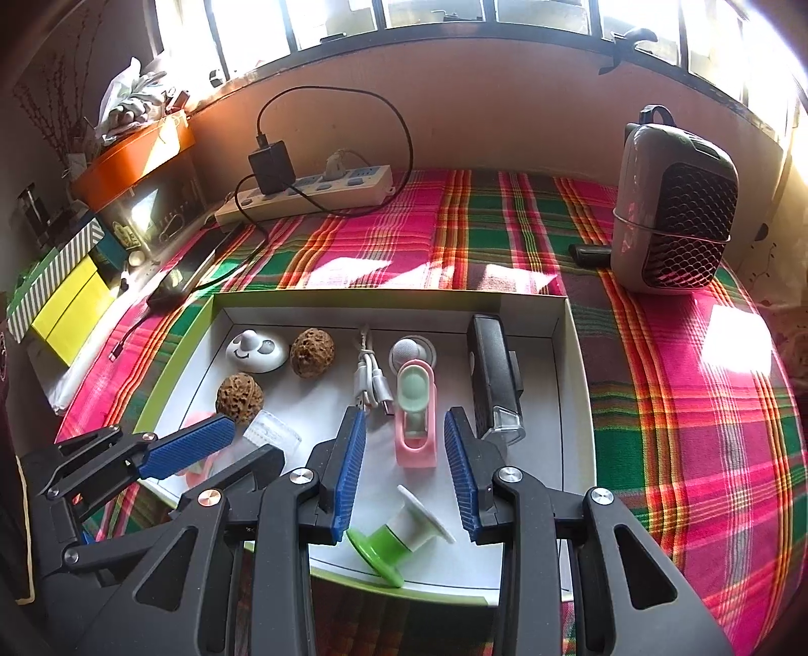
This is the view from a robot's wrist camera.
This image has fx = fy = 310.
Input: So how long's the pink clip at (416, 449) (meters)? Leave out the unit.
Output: 0.051
